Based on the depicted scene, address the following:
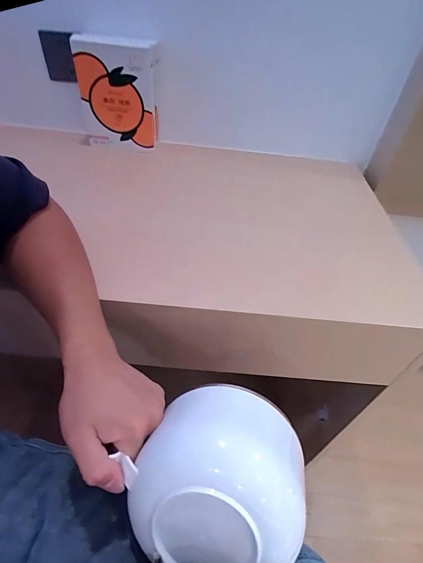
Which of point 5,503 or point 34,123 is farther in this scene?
point 34,123

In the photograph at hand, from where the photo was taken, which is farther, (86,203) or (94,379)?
(86,203)

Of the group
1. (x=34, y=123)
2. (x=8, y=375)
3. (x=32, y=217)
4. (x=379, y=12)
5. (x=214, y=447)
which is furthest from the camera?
(x=8, y=375)

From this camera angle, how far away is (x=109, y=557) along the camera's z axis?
288 millimetres

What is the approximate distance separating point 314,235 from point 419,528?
3.255 ft

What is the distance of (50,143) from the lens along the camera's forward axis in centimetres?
73.5

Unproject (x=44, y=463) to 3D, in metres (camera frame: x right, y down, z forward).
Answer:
(-0.179, 0.196, 0.345)

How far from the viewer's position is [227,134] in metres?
0.689

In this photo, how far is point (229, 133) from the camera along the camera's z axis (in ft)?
2.234

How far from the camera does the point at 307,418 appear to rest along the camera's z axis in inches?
31.44

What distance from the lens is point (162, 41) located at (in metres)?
0.568

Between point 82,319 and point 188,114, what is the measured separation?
56.6 cm

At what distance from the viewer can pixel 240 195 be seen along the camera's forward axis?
0.706m

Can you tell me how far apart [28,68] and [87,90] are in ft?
0.502

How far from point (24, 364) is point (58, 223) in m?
0.829

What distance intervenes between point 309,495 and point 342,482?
115 mm

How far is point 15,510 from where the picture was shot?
29.7 centimetres

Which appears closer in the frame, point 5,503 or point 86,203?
point 5,503

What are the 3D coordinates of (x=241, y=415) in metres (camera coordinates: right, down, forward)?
(0.026, 0.115, 0.276)

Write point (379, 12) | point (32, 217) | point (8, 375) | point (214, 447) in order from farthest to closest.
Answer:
point (8, 375)
point (379, 12)
point (32, 217)
point (214, 447)

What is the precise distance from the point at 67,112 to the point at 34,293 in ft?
1.589

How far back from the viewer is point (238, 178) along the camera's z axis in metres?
0.696

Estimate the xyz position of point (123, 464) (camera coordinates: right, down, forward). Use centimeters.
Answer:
(-7.4, 15.3, 27.0)
